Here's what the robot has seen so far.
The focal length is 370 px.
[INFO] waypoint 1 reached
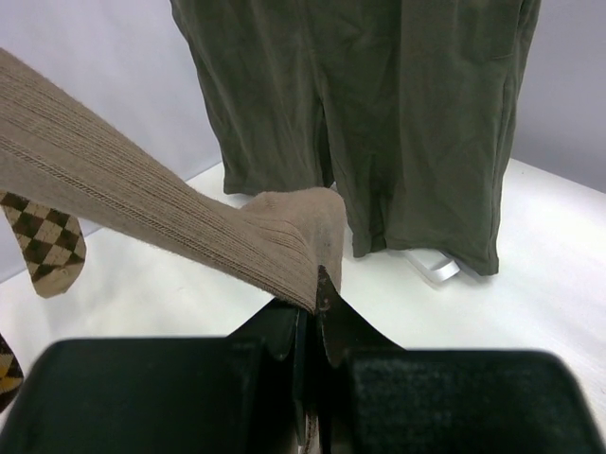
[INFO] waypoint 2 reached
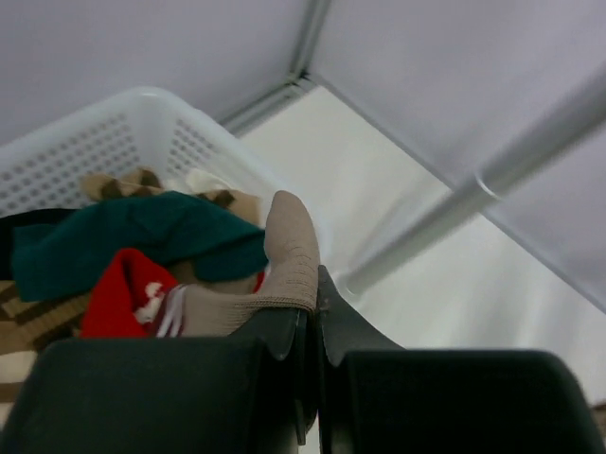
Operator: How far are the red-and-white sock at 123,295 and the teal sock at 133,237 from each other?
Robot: 0.061 metres
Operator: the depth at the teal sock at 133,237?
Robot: 0.327 metres
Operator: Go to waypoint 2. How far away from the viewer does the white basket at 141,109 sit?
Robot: 0.380 metres
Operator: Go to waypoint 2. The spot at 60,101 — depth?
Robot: 0.340 metres
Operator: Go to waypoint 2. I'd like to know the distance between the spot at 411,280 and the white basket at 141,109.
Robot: 0.381 metres
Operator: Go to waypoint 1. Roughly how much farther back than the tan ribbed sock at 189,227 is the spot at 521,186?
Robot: 0.450 metres
